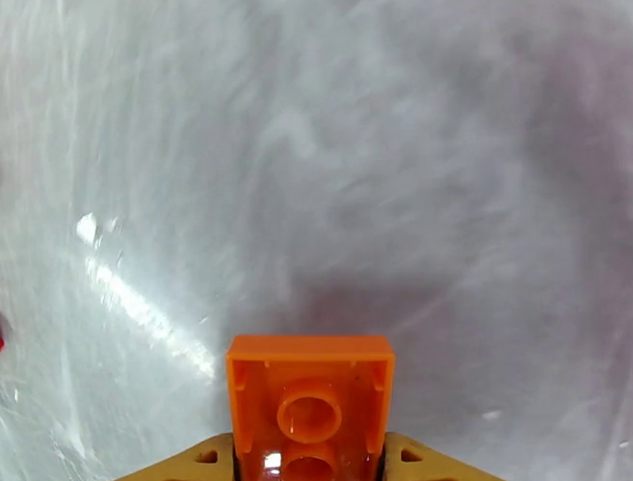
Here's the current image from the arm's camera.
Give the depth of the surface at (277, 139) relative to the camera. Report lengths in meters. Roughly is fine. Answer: around 0.10 m
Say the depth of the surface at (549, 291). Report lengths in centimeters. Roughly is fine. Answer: around 10 cm
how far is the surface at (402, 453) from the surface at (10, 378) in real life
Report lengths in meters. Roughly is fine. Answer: around 0.13 m
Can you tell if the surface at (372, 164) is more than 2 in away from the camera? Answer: yes
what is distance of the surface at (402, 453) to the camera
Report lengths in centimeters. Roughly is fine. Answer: around 8 cm
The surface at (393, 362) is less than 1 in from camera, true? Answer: no
